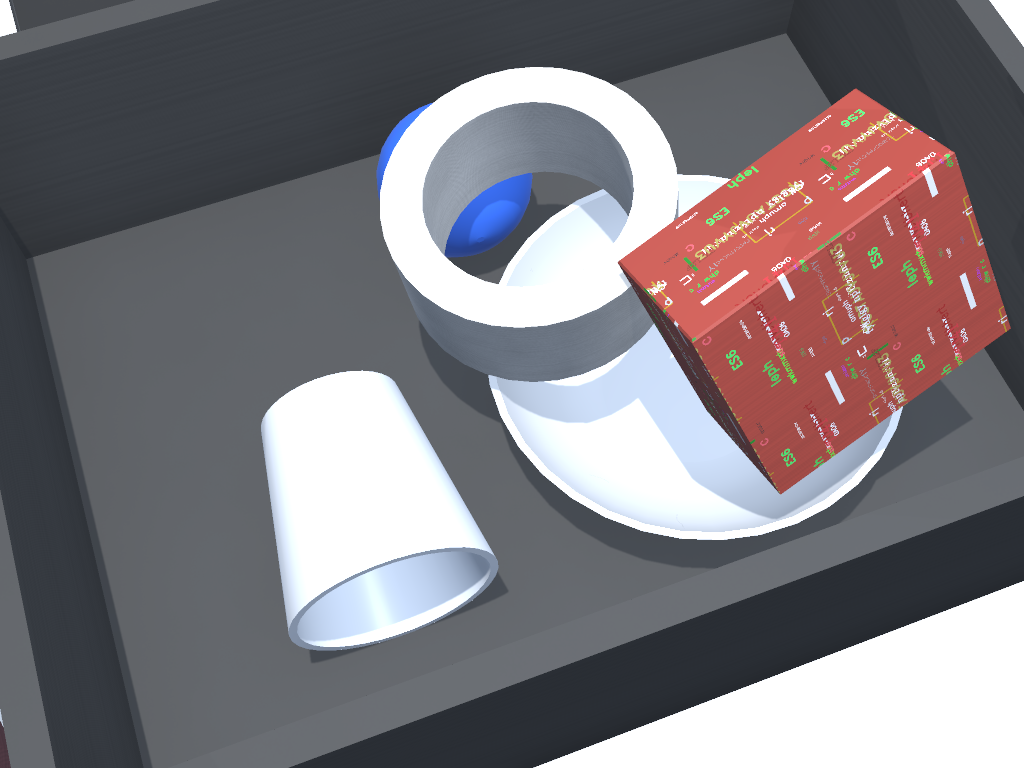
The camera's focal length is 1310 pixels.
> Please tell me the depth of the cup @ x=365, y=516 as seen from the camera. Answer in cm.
44.4
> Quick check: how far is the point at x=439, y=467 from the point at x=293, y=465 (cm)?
5.2
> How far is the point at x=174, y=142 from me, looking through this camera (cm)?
55.8
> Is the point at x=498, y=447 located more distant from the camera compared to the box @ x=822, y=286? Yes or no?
Yes
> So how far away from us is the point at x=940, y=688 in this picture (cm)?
49.2
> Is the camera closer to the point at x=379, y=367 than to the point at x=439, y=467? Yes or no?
No
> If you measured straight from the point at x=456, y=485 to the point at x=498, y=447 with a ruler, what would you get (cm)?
2.4
